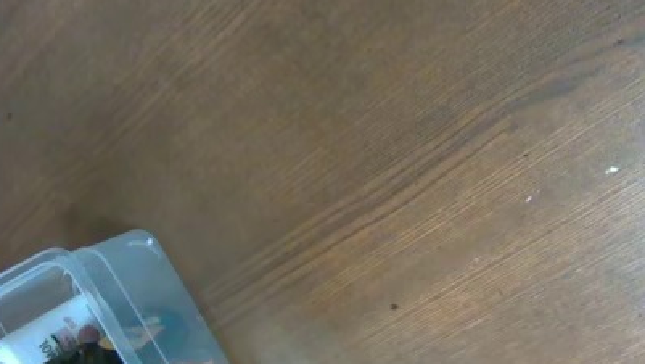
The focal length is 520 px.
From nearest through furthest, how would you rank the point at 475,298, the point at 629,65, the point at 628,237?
the point at 629,65 → the point at 628,237 → the point at 475,298

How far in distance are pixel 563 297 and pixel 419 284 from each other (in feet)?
0.34

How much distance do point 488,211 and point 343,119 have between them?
0.399 feet

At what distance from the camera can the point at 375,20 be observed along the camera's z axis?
1.165ft

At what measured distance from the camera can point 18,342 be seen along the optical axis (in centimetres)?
37.8

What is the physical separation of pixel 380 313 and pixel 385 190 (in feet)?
0.32

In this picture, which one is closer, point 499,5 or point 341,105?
point 499,5

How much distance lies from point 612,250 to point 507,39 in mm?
159

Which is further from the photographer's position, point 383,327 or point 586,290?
point 383,327

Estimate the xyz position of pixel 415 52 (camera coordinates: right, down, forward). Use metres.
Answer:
(0.064, -0.088, 0.352)

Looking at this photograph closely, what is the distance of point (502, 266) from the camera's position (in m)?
0.36

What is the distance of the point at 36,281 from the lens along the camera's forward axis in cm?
37.9

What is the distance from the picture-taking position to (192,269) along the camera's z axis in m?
0.44

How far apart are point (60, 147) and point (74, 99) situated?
0.147ft

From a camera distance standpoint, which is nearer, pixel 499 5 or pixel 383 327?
pixel 499 5

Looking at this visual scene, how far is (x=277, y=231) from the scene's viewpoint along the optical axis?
1.345 feet

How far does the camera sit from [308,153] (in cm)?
38.9

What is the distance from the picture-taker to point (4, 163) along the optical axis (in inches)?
18.61

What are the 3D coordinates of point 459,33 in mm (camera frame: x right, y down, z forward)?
(91, -99, 341)

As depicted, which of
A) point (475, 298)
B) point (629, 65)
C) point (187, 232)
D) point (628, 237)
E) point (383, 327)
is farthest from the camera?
point (187, 232)

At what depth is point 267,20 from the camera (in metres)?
0.38

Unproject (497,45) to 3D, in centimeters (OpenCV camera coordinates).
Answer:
(11.6, -9.0, 33.6)

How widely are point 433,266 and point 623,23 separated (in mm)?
204
